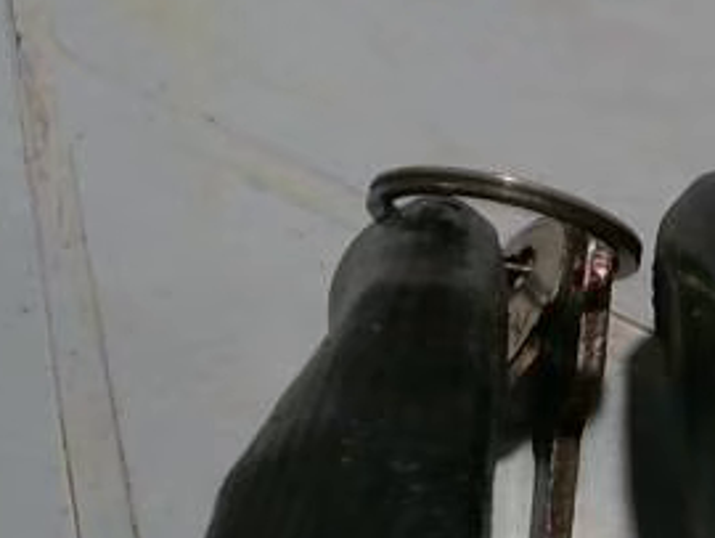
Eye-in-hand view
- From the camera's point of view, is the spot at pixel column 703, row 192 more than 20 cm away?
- no
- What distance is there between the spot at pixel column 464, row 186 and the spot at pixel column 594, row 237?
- 1.7 cm
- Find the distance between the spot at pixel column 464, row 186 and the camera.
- 12.2 cm
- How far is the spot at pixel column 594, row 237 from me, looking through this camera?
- 11.4 cm
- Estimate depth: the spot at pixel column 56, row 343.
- 11.8 cm
